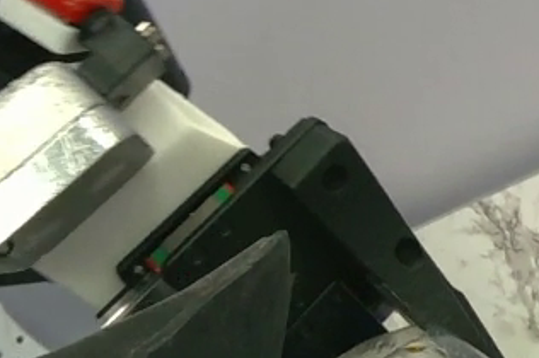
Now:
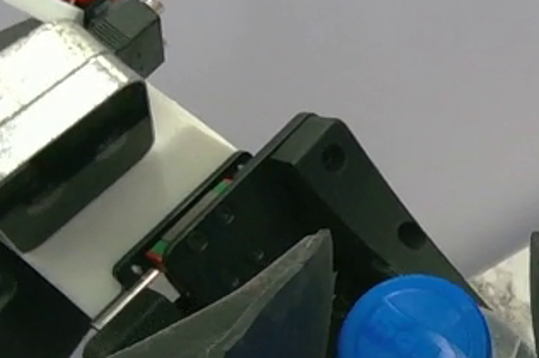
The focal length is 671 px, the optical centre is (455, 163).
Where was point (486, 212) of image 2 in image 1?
[502, 136]
